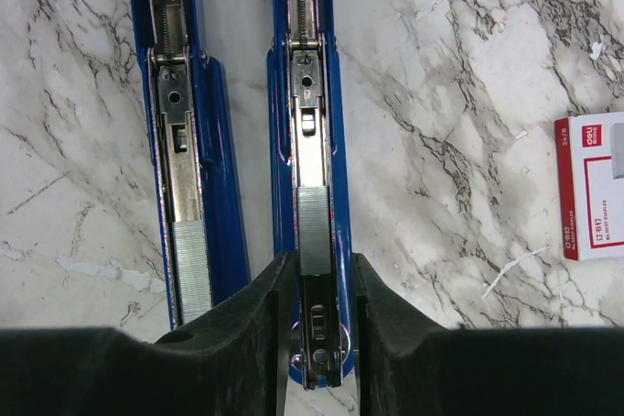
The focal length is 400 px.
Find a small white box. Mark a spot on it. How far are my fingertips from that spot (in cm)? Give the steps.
Where the fingertips would meet: at (324, 261), depth ≈ 14.9 cm
Small white box: at (601, 139), depth ≈ 18.5 cm
Forward = object depth - fingertip depth = 18.5 - 14.9 = 3.6 cm
Right of the fingertips ≈ 12.9 cm
Down from the fingertips ≈ -5.2 cm
Distance = sqrt(forward^2 + right^2 + down^2) = sqrt(3.6^2 + 12.9^2 + (-5.2)^2) = 14.4 cm
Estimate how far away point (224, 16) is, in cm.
17.5
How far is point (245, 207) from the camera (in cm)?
18.0
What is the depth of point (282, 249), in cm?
16.9
